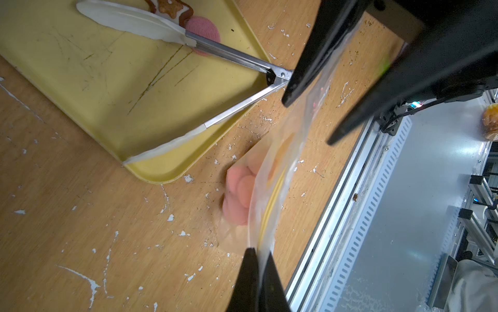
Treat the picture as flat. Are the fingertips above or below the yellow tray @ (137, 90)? below
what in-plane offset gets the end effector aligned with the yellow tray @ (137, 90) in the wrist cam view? left by 0.131 m, up by 0.062 m
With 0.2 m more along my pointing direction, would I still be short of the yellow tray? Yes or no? no
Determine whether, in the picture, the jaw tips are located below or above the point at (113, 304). above
